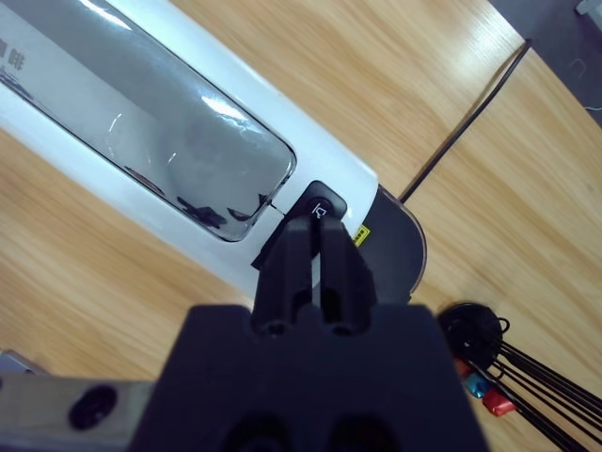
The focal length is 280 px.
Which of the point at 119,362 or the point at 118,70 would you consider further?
the point at 119,362

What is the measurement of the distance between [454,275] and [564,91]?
11.23 inches

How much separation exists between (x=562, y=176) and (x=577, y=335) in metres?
0.243

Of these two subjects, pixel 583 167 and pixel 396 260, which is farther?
pixel 583 167

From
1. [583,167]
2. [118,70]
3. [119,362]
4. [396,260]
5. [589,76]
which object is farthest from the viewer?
[589,76]

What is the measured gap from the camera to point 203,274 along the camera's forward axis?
33.5 cm

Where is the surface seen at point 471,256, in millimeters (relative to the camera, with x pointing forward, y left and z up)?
(375, -219, -23)

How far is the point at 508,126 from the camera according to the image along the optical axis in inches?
14.07

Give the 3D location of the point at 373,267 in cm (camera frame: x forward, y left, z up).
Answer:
(18.2, -4.3, -1.8)

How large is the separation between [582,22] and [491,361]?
163.3 centimetres

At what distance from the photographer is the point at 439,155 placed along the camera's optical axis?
0.346 metres

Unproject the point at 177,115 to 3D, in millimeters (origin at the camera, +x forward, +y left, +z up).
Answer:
(111, 52, 49)

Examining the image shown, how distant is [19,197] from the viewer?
0.299 metres

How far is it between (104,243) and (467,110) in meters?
0.462

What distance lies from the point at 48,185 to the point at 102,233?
7.6cm

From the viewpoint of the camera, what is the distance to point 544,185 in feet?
1.226

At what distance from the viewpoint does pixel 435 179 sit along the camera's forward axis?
35.5cm

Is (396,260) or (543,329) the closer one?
(396,260)

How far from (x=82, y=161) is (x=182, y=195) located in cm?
4.4

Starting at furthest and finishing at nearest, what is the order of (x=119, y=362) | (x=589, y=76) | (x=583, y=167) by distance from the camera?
(x=589, y=76)
(x=583, y=167)
(x=119, y=362)

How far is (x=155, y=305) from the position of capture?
33.2 cm

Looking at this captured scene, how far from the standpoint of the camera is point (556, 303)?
0.401 meters

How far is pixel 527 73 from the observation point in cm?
35.1
